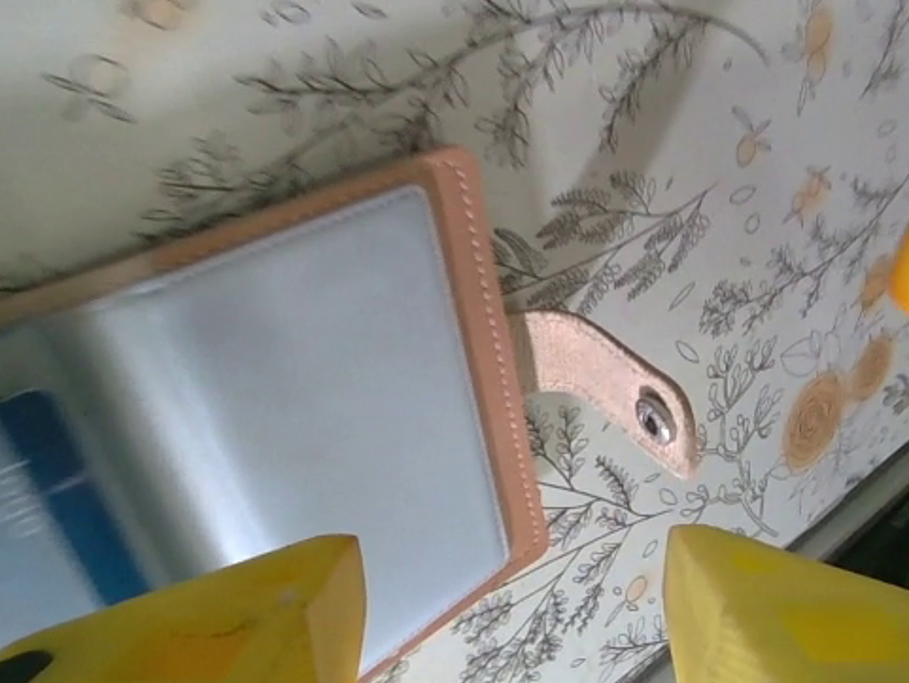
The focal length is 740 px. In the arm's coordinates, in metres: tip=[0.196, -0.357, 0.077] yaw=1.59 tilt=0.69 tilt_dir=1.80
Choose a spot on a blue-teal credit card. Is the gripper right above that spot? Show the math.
Blue-teal credit card: at (10, 549)
Going straight down, the gripper lands at: (332, 422)
Error right in the image ≈ -0.050 m
Error up in the image ≈ 0.000 m
Image right, in the arm's axes = (cos(yaw), sin(yaw)) = (cos(1.59), sin(1.59)) = (-0.019, 1.000)
Image up, in the arm's axes = (-sin(yaw), cos(yaw)) = (-1.000, -0.019)
Move = error right × image right + error up × image up = -0.050 × (-0.019, 1.000) + 0.000 × (-1.000, -0.019) = (0.001, -0.050) m
Target = tip + move = (0.196, -0.357) + (0.001, -0.050) = (0.197, -0.407) m
Distance to move = √(0.001² + (-0.050)²) = 0.050 m
Lined up (within 0.02 m)? 0.050 ≥ 0.02, so no
